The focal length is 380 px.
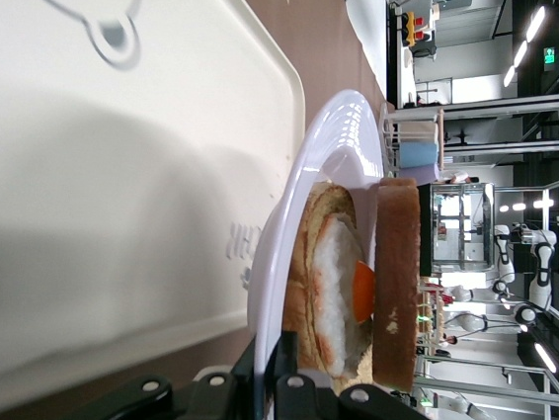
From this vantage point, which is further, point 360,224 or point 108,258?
point 360,224

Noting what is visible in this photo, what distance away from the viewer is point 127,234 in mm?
212

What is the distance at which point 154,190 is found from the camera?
23.3 cm

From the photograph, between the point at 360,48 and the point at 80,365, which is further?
the point at 360,48

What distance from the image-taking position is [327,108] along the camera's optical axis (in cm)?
15.8

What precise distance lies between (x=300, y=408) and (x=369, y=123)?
0.549ft

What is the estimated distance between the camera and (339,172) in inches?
9.03

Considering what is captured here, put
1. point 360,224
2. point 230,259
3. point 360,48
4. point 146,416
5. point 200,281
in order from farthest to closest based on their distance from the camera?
point 360,48, point 230,259, point 200,281, point 360,224, point 146,416

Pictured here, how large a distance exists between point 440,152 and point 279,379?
3.783 feet

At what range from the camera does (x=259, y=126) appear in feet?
1.21

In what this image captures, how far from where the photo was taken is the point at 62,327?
0.571 ft

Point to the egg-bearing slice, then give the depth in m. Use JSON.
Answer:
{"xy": [338, 287], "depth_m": 0.188}

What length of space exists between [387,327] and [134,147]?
0.17 m

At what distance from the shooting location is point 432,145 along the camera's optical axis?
1101 mm

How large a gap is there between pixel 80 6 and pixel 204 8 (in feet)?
0.38

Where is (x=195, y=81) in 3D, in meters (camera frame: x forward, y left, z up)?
(0.274, 0.059, 0.090)

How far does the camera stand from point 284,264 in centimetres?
13.6

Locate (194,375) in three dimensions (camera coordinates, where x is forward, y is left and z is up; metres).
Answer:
(0.266, 0.060, -0.116)
